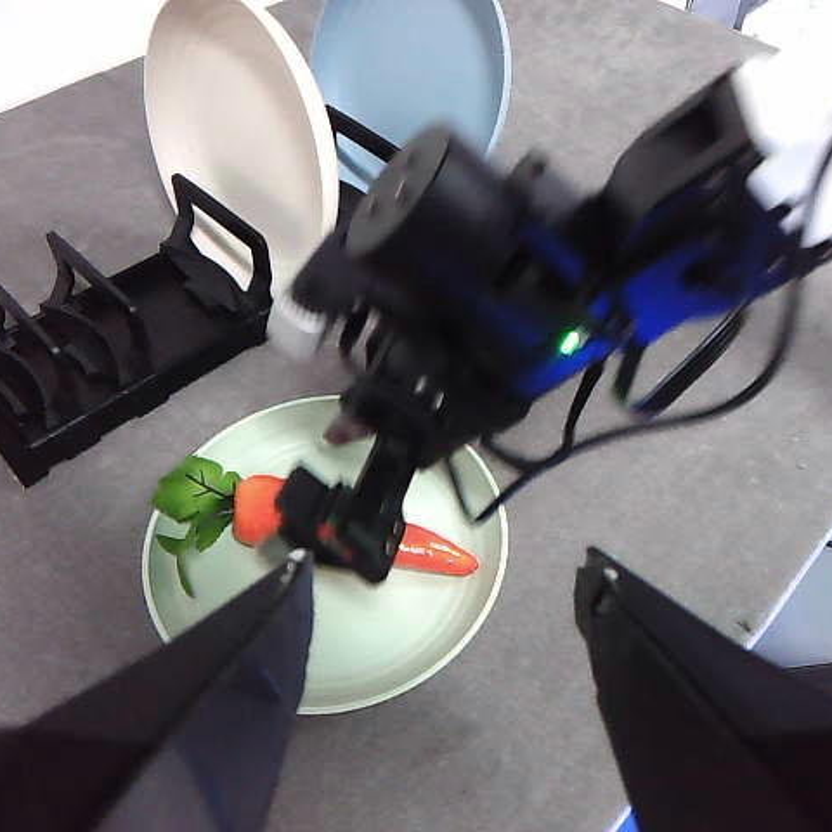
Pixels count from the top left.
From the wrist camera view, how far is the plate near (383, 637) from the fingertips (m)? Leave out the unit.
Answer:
0.309
